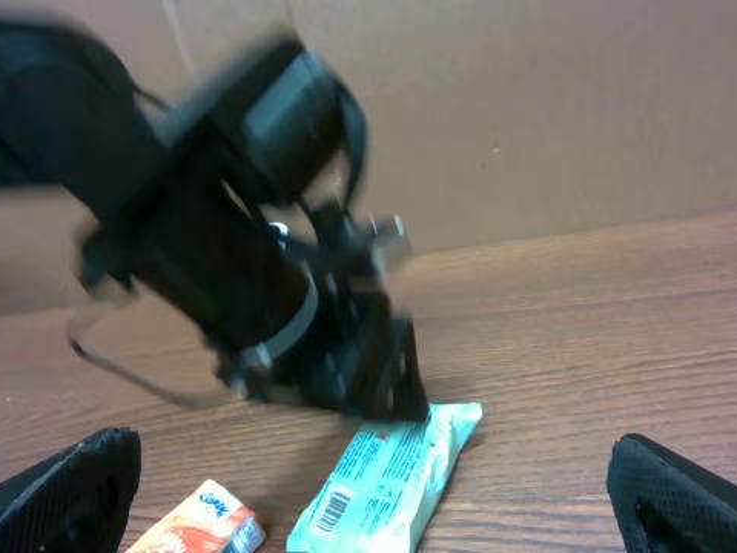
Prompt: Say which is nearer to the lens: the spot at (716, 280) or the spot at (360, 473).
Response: The spot at (360, 473)

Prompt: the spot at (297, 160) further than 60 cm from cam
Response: No

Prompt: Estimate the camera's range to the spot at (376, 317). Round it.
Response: 27 cm

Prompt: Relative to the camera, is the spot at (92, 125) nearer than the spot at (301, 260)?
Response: Yes

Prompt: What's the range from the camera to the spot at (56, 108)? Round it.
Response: 16 cm

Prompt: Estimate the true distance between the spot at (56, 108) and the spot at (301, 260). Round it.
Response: 13 cm

